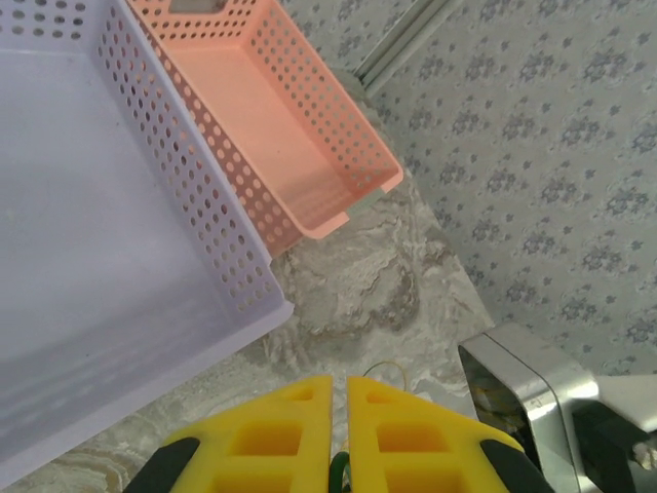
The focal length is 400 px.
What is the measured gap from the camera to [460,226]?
71.8 centimetres

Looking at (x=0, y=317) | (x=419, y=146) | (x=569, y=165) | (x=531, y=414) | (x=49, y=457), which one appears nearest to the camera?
(x=531, y=414)

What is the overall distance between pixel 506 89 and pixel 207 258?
20.81 inches

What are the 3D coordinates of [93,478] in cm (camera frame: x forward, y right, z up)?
(25.8, -15.5, -14.9)

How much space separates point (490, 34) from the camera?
621 mm

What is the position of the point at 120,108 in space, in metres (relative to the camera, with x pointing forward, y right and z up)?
(0.380, -0.202, 0.132)

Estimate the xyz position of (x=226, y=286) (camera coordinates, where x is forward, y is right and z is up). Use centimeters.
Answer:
(35.3, -9.4, -3.4)

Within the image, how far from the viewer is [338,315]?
445 millimetres

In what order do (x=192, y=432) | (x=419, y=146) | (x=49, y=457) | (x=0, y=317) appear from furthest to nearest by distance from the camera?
(x=419, y=146), (x=0, y=317), (x=49, y=457), (x=192, y=432)

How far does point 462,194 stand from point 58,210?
593 mm

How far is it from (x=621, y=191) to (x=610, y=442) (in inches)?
22.08

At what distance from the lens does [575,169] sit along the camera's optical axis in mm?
580

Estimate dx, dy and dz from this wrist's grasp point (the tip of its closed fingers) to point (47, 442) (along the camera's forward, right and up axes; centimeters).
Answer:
(9.7, -13.7, -5.8)

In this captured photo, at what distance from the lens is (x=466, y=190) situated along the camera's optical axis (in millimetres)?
698

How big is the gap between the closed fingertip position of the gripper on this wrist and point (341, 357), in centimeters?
33.9

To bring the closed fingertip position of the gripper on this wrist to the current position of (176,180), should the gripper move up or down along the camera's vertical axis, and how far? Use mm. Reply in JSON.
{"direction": "up", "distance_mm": 94}

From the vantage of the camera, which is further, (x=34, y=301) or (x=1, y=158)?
(x=1, y=158)

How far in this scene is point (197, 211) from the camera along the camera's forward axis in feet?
1.152

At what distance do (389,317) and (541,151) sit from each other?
0.356m

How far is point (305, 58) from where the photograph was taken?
1.660ft

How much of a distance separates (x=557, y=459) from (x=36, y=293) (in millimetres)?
321

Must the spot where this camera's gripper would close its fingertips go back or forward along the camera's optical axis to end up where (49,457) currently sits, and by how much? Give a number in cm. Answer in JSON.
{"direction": "forward", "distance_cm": 9.5}

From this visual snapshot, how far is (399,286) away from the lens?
531mm

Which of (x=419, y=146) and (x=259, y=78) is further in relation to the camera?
(x=419, y=146)

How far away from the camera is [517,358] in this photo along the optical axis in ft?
0.417

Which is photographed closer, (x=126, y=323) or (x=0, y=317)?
(x=0, y=317)

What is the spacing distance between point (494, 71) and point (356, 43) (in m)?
0.232
